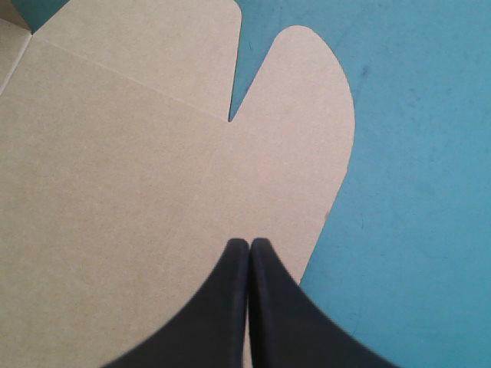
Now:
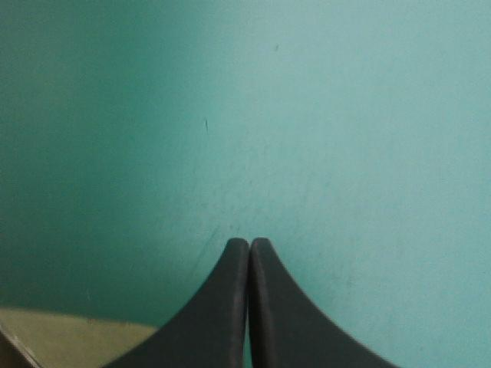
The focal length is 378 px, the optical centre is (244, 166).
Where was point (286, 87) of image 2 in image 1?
out of view
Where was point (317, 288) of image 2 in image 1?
[454, 58]
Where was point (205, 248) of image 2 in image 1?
[358, 16]
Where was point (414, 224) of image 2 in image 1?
out of view
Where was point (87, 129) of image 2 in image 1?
out of view
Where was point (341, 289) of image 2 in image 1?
[474, 61]
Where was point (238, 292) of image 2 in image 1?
on the gripper
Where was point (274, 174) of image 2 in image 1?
out of view
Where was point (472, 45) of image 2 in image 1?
out of view
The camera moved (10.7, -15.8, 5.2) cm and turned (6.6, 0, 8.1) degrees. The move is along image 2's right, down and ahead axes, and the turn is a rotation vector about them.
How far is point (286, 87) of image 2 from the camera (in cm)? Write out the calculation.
Match in image 1: out of view, so can't triangulate
Depth ≈ 30.6 cm
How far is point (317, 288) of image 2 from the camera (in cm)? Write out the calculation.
Match in image 1: (454, 58)
Lens distortion: small
Corrected for the turn = (454, 58) rotated by (-6.6, 0, -8.1) degrees = (434, 76)
Parallax in y = 76 − 288 = -212 px
Pixels from centre = 76 − 166 = -90 px
Depth = (focal length × move down − pixels from centre × move ahead) / parallax = (378 × (-15.8) − (-90) × 5.2) / (-212) = (-5972.4 − (-468)) / (-212) = -5504.4 / (-212) = 26.0 cm
